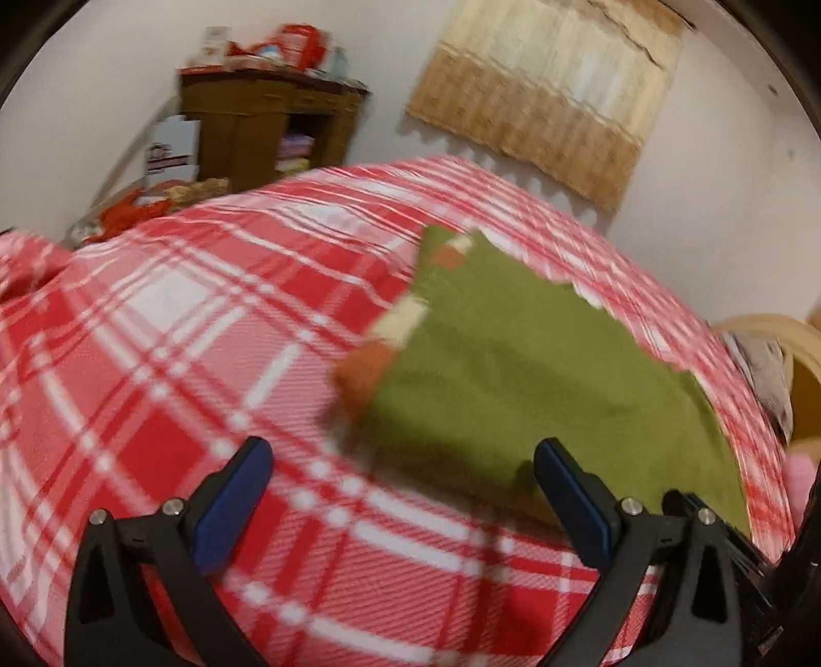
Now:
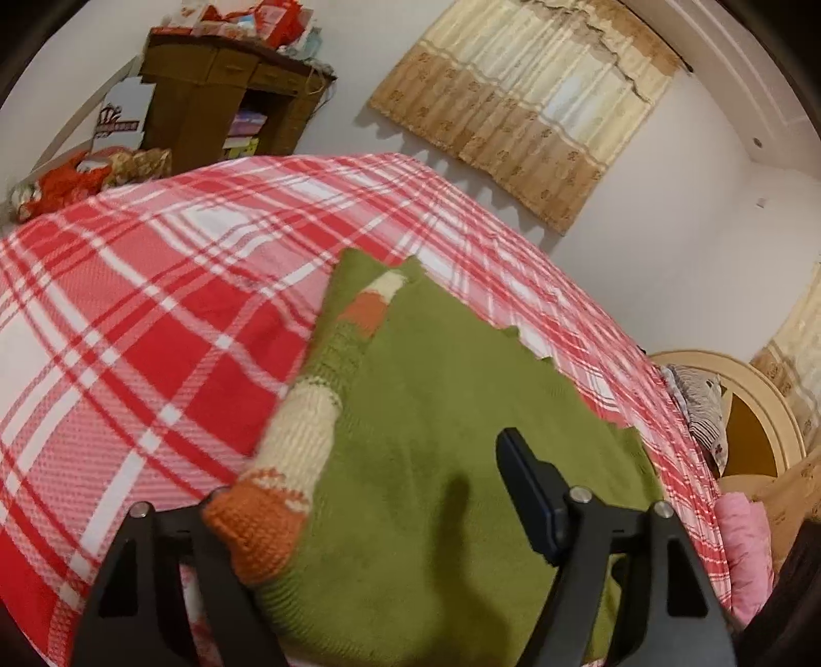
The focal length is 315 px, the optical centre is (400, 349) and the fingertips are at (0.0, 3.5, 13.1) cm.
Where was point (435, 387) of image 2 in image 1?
[508, 307]
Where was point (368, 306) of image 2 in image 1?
[449, 255]
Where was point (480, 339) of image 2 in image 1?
[541, 288]
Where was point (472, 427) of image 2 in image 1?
[539, 335]
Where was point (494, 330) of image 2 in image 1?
[552, 284]
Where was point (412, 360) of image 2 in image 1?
[489, 289]
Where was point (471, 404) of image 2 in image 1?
[536, 322]
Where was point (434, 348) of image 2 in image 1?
[504, 284]
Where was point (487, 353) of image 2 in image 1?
[547, 296]
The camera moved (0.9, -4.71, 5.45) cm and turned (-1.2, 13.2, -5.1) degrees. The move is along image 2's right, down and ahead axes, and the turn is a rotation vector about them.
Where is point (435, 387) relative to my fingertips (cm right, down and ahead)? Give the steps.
In image 1: (508, 307)
Lens distortion: small
With the camera's turn undone = (508, 307) rotated by (1.2, -13.2, 5.1) degrees = (435, 309)
Shift in y = 309 - 387 = -78 px
Pixels from centre = 309 - 349 = -40 px
Depth = (focal length * move down - pixels from centre * move ahead) / shift = (315 * (-4.71) - (-40) * 5.45) / (-78) = (-1483.65 - (-218)) / (-78) = -1265.65 / (-78) = 16.2 cm
Right of the camera = (x - centre x) * depth / focal length = (435 - 400) * 16.2 / 315 = 1.8 cm
Down from the camera = (y - centre y) * depth / focal length = (387 - 349) * 16.2 / 315 = 2.0 cm
Offset = (right, down, depth) - fingertips = (1.8, 2.0, 16.2) - (0.0, 3.5, 13.1) = (1.8, -1.5, 3.1) cm
Would the fingertips close on that exact spot? no
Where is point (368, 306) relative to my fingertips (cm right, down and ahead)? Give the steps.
In image 1: (449, 255)
Lens distortion: too large to triangulate
Depth ≈ 16.1 cm
Right of the camera = (x - centre x) * depth / focal length = (368 - 400) * 16.1 / 315 = -1.6 cm
Down from the camera = (y - centre y) * depth / focal length = (306 - 349) * 16.1 / 315 = -2.2 cm
Offset = (right, down, depth) - fingertips = (-1.6, -2.2, 16.1) - (0.0, 3.5, 13.1) = (-1.6, -5.7, 3.0) cm
Would the fingertips close on that exact spot? no
